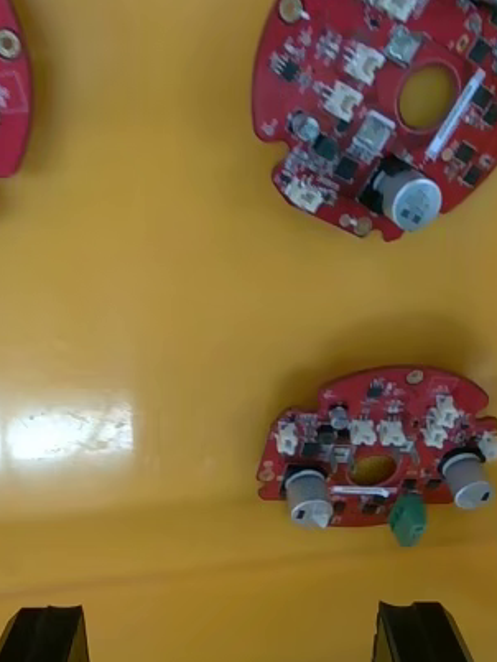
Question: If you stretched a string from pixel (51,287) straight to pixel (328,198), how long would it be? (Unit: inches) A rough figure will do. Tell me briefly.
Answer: The vector from pixel (51,287) to pixel (328,198) has a length of 4 inches.

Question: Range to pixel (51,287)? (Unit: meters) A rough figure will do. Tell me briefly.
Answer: In camera coordinates, pixel (51,287) has a depth of 0.21 meters.

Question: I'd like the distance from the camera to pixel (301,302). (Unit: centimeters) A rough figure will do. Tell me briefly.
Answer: The estimated depth of pixel (301,302) from the camera is 22 centimeters.

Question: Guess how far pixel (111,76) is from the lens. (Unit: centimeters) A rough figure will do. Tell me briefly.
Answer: Relative to the camera, pixel (111,76) sits at a depth of 18 centimeters.

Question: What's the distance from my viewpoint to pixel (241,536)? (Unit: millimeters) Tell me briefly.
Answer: From the viewpoint of this photo, pixel (241,536) is 273 millimeters away.

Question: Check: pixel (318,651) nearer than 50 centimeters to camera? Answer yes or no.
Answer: yes

